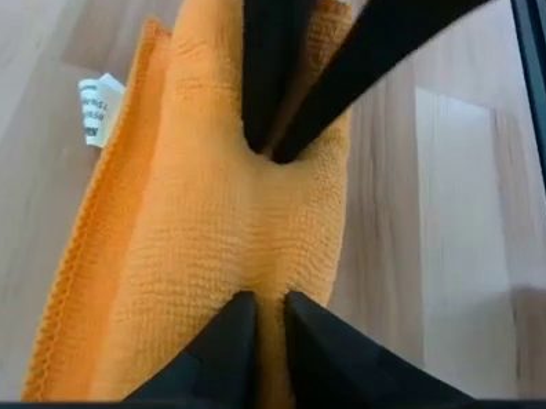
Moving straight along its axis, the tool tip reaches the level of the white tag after 1.1 inches.
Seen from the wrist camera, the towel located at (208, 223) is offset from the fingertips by 0.5 inches left.
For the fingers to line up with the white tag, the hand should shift 1.7 inches left.
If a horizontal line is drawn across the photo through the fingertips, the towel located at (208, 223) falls above it.
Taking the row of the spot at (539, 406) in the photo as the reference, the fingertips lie above it.
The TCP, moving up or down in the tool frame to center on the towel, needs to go 0.9 inches up.
